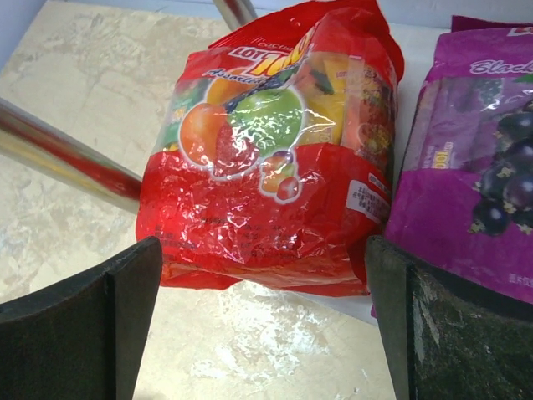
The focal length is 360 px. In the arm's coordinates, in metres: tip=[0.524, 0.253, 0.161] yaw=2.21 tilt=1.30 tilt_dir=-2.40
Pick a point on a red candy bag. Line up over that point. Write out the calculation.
Red candy bag: at (266, 194)
Spot straight below the gripper: (273, 249)
Error right in the picture: about -0.003 m
Error up in the picture: about 0.027 m
Picture right, in the arm's axes = (cos(yaw), sin(yaw)) = (cos(2.21), sin(2.21)) = (-0.597, 0.803)
Picture up, in the arm's axes = (-sin(yaw), cos(yaw)) = (-0.803, -0.597)
Move = error right * picture right + error up * picture up = -0.003 * (-0.597, 0.803) + 0.027 * (-0.803, -0.597) = (-0.020, -0.019) m
Goal = tip + move = (0.524, 0.253) + (-0.020, -0.019) = (0.504, 0.234) m
Length of the move = sqrt((-0.020)^2 + (-0.019)^2) = 0.028 m
Lined up already (within 0.02 m)? 0.028 >= 0.02, so no
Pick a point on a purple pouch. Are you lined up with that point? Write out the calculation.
Purple pouch: at (503, 211)
Spot straight below the gripper: (273, 249)
Error right in the picture: about 0.092 m
Error up in the picture: about 0.009 m
Picture right, in the arm's axes = (cos(yaw), sin(yaw)) = (cos(2.21), sin(2.21)) = (-0.597, 0.803)
Picture up, in the arm's axes = (-sin(yaw), cos(yaw)) = (-0.803, -0.597)
Move = error right * picture right + error up * picture up = 0.092 * (-0.597, 0.803) + 0.009 * (-0.803, -0.597) = (-0.062, 0.069) m
Goal = tip + move = (0.524, 0.253) + (-0.062, 0.069) = (0.462, 0.322) m
Length of the move = sqrt((-0.062)^2 + 0.069^2) = 0.093 m
Lined up (within 0.02 m)? 0.093 >= 0.02, so no
